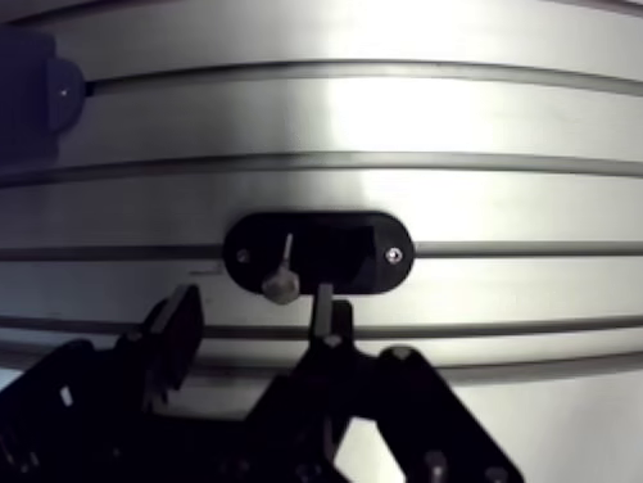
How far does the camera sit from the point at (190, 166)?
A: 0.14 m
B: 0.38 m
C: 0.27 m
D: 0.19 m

C

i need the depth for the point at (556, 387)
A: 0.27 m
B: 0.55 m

A

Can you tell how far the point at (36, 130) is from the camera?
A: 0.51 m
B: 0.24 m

B

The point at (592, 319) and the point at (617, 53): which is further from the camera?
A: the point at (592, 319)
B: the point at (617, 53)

A

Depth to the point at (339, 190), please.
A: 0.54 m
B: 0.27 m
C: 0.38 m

B

